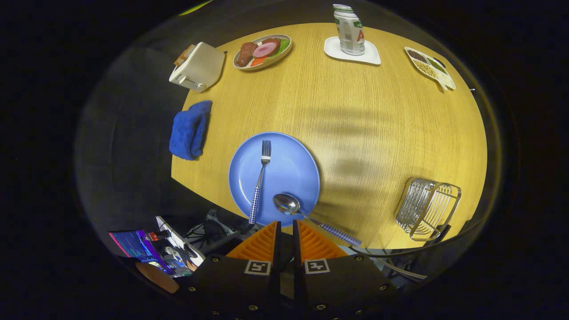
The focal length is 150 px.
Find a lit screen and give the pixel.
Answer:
[140, 249]

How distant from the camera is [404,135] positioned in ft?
0.671

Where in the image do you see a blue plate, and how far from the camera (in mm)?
(291, 171), 284 mm

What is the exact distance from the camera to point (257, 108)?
12.56 inches

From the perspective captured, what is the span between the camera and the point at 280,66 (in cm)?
29.2

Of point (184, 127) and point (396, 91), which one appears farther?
point (184, 127)

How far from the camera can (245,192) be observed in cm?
31.7

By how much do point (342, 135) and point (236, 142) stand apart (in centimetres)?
24.6

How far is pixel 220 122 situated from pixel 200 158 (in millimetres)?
147

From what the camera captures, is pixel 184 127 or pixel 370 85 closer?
pixel 370 85

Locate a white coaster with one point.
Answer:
(372, 55)

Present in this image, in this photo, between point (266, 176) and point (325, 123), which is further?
point (266, 176)

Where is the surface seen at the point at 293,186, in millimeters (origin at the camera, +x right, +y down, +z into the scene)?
(10, 46, 283)

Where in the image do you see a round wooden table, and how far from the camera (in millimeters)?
[355,115], 240 millimeters

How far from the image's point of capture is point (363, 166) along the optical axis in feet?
0.785

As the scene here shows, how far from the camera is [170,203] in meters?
0.715

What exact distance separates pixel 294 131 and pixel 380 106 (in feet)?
0.613

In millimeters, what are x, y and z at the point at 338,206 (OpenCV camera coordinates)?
(97, 89, 257)

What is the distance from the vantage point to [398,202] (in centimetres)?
21.1

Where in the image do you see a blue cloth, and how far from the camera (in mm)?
(190, 129), 331 mm

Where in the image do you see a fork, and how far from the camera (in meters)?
(260,179), 0.299 meters

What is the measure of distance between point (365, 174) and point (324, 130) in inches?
4.77

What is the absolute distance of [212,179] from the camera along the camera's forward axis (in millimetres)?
380
